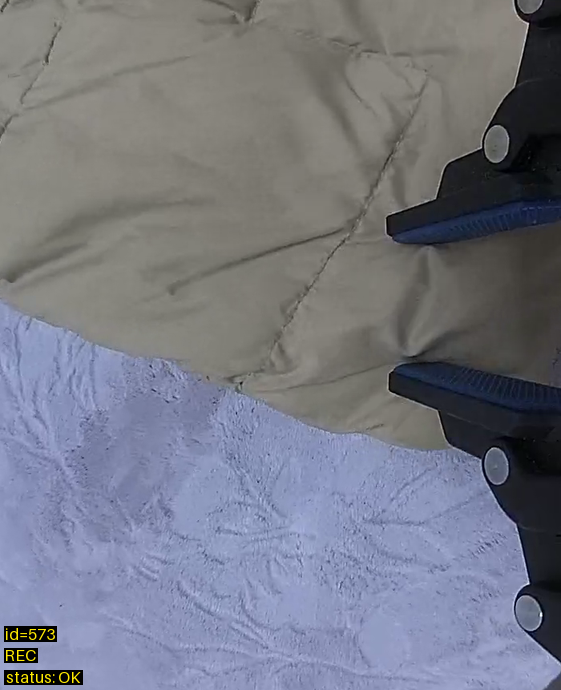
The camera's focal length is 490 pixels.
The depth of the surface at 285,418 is 18 cm.
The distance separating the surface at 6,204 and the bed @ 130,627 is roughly 19 cm.
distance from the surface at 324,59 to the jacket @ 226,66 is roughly 3 cm
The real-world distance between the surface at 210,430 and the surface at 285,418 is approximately 3 cm.
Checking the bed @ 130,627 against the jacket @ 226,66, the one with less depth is the jacket.
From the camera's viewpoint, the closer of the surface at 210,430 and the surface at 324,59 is the surface at 324,59.
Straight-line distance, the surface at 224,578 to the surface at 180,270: 13 cm.
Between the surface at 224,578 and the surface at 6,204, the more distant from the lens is the surface at 224,578.
